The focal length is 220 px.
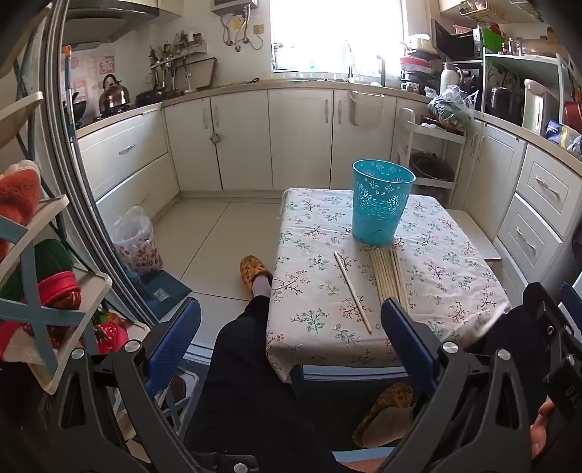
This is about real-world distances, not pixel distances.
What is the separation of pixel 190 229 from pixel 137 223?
1.432ft

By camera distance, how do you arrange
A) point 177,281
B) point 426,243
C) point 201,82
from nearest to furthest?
point 426,243, point 177,281, point 201,82

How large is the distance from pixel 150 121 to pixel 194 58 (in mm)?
784

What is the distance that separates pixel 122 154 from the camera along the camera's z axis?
92.0 cm

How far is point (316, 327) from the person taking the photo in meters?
0.314

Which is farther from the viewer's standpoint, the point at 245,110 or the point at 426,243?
the point at 245,110

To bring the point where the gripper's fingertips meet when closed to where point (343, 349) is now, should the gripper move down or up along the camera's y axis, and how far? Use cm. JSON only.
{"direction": "down", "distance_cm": 12.8}

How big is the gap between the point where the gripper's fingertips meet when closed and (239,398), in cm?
21.4

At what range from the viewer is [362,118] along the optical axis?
1.018 m

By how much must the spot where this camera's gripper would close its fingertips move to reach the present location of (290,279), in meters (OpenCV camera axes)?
(0.001, 0.043, 0.263)

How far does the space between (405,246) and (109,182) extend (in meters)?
1.306

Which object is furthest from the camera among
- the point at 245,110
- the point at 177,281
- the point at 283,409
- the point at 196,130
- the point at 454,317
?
the point at 196,130

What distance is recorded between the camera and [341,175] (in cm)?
135.2

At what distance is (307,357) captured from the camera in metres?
0.293

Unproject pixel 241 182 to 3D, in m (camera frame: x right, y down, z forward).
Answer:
(-0.323, -0.364, 1.468)

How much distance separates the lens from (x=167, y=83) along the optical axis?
134.9 centimetres

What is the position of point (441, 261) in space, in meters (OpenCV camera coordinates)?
(0.341, 0.056, 0.417)

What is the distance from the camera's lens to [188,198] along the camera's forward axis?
1.597 metres

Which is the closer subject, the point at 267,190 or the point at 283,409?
the point at 283,409

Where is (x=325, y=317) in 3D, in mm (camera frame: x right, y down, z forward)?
(56, 126, 328)

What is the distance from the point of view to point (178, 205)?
4.989 ft

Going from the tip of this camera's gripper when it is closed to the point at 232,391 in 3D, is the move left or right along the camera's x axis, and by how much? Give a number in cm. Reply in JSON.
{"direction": "left", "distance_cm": 7.5}

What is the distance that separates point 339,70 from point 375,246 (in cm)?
161.1

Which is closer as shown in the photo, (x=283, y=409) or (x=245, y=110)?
(x=283, y=409)

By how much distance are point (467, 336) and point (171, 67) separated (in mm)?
2264

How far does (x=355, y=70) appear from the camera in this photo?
4.452ft

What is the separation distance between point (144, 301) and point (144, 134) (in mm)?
1017
